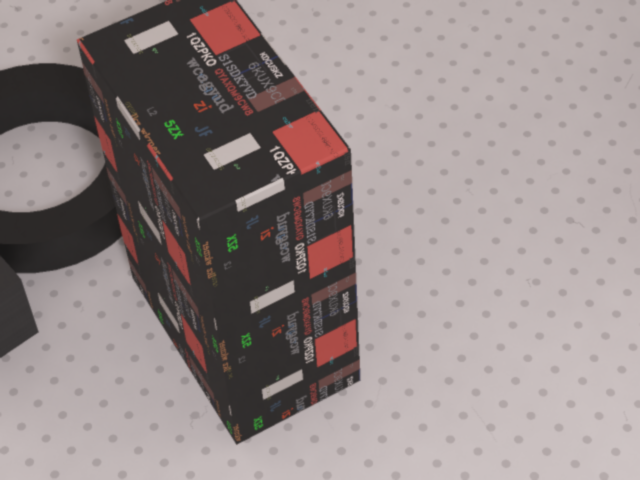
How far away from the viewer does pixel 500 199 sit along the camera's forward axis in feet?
2.651

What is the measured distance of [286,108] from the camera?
627 mm

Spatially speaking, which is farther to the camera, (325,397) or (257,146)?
(325,397)

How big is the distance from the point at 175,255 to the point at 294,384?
0.092m

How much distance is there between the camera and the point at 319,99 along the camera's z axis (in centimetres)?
85.0

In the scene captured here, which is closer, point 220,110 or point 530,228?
point 220,110

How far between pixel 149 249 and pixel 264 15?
21.8 cm

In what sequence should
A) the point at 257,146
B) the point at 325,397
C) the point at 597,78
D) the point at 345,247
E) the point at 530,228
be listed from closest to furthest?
the point at 257,146, the point at 345,247, the point at 325,397, the point at 530,228, the point at 597,78

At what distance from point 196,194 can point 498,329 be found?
0.696 feet

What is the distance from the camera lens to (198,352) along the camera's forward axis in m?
0.716

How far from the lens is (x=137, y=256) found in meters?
0.748

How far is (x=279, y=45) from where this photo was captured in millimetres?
874

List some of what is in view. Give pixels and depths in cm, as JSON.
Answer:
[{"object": "box", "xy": [230, 206], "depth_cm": 60.2}]

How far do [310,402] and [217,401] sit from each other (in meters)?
0.043

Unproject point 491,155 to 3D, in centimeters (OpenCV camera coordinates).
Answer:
(8.5, -4.2, 82.4)

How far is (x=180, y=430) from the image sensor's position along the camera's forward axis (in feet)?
2.427

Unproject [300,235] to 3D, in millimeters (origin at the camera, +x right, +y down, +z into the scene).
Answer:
(-8, -2, 639)

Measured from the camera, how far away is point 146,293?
30.36 inches
